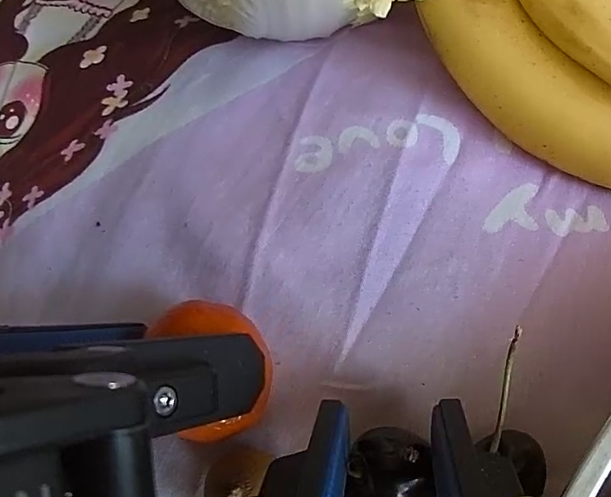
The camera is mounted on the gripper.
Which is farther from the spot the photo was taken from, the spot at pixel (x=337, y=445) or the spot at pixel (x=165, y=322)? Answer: The spot at pixel (x=165, y=322)
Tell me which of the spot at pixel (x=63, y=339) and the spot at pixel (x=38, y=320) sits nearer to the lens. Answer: The spot at pixel (x=63, y=339)
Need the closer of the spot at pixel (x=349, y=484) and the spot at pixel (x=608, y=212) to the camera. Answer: The spot at pixel (x=349, y=484)
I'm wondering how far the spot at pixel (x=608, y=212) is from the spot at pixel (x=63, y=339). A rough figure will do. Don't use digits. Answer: Seventeen centimetres
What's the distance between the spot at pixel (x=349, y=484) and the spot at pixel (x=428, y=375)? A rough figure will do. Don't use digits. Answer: Four centimetres
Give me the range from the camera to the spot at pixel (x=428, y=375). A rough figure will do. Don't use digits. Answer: Fourteen centimetres
